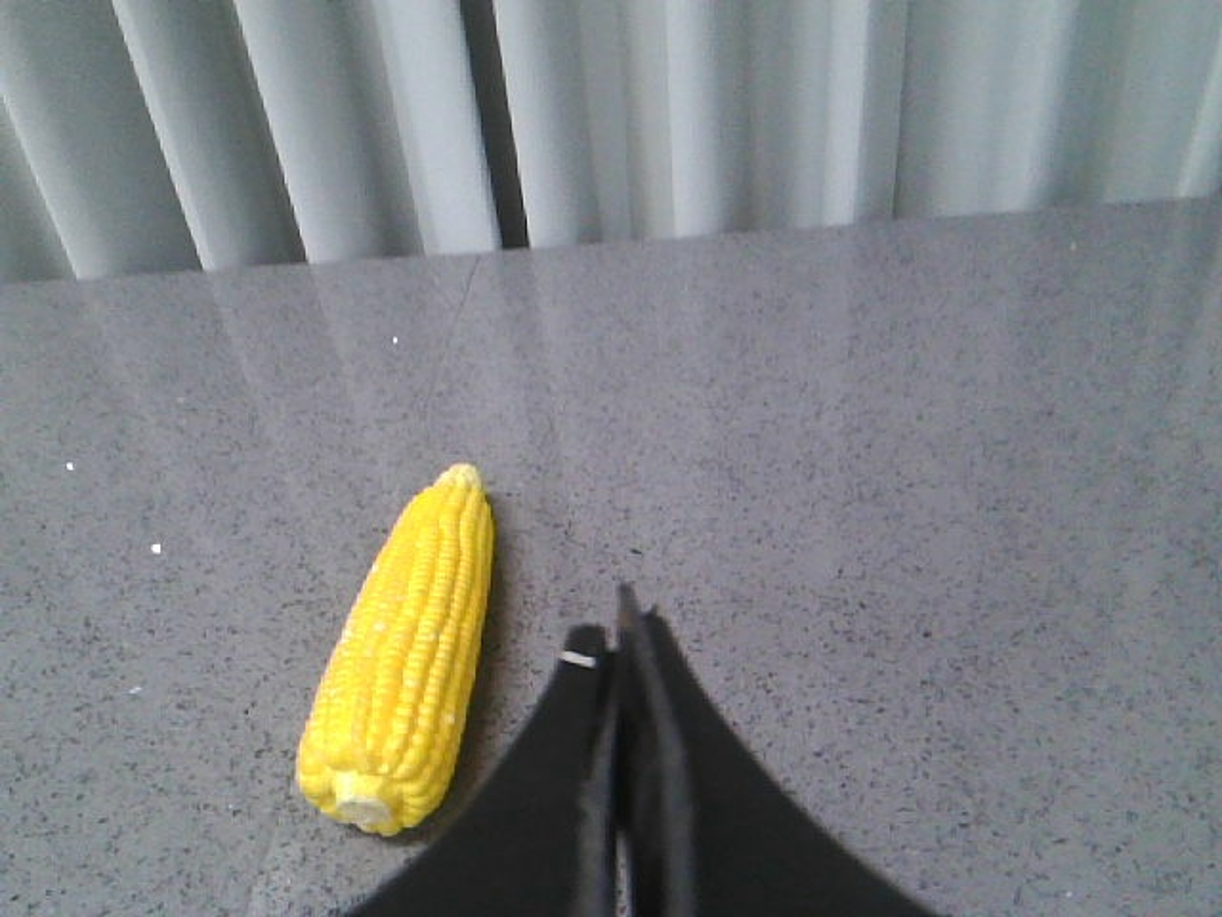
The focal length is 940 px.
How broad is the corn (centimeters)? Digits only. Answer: 5.0
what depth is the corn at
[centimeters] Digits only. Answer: 32.0
